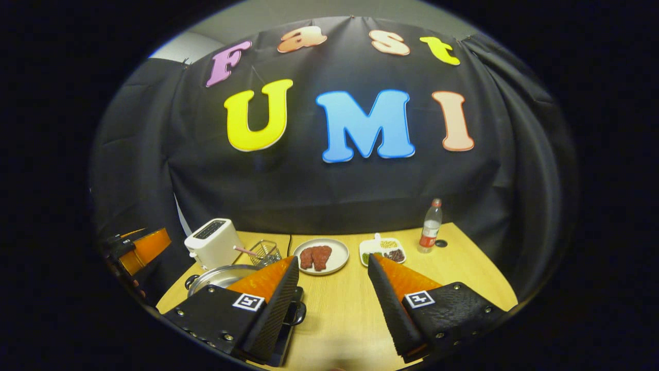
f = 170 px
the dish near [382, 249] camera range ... 22.7 in
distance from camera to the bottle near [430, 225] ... 18.9 in
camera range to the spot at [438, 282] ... 15.0 in
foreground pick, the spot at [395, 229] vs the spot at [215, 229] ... The spot at [215, 229]
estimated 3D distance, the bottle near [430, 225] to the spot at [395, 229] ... 8.5 in
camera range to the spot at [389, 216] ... 25.9 in
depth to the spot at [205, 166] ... 25.6 in
